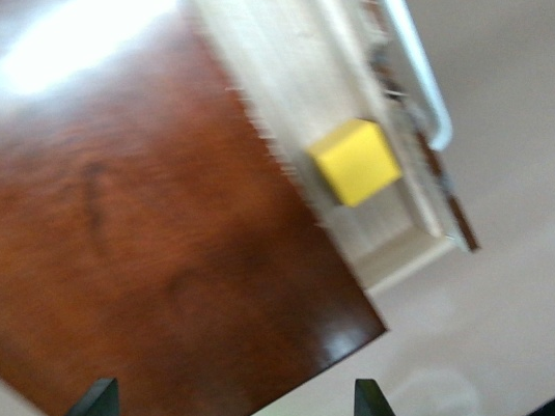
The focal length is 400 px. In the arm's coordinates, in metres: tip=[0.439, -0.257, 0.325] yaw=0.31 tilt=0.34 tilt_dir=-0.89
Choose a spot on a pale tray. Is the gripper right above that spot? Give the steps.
Pale tray: at (281, 34)
Going straight down, the gripper lands at: (224, 257)
Offset right in the picture ~ 0.056 m
Offset up in the picture ~ 0.143 m
Picture right, in the arm's axes = (cos(yaw), sin(yaw)) = (cos(0.31), sin(0.31)) = (0.952, 0.305)
Picture up, in the arm's axes = (-sin(yaw), cos(yaw)) = (-0.305, 0.952)
Move = offset right * picture right + offset up * picture up = 0.056 * (0.952, 0.305) + 0.143 * (-0.305, 0.952) = (0.010, 0.153) m
Target = tip + move = (0.439, -0.257) + (0.010, 0.153) = (0.449, -0.104) m
Length of the move = sqrt(0.010**2 + 0.153**2) = 0.153 m
Lined up (within 0.02 m)? 0.153 >= 0.02, so no
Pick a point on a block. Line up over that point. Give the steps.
Block: at (355, 162)
Going straight down, the gripper lands at: (224, 257)
Offset right in the picture ~ 0.105 m
Offset up in the picture ~ 0.052 m
Picture right, in the arm's axes = (cos(yaw), sin(yaw)) = (cos(0.31), sin(0.31)) = (0.952, 0.305)
Picture up, in the arm's axes = (-sin(yaw), cos(yaw)) = (-0.305, 0.952)
Move = offset right * picture right + offset up * picture up = 0.105 * (0.952, 0.305) + 0.052 * (-0.305, 0.952) = (0.084, 0.082) m
Target = tip + move = (0.439, -0.257) + (0.084, 0.082) = (0.523, -0.175) m
Length of the move = sqrt(0.084**2 + 0.082**2) = 0.117 m
Lined up to begin with (within 0.02 m)? 0.117 >= 0.02, so no
